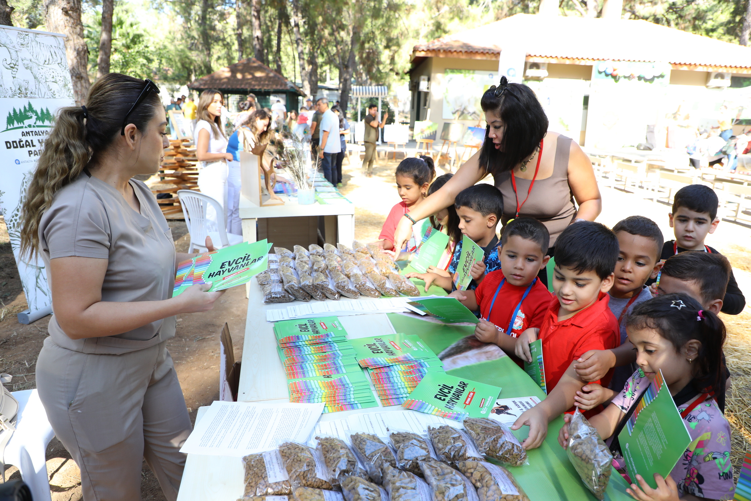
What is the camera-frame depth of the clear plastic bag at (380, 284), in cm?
240.6
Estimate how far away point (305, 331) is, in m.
1.935
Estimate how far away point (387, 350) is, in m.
1.794
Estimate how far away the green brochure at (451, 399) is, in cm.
149.0
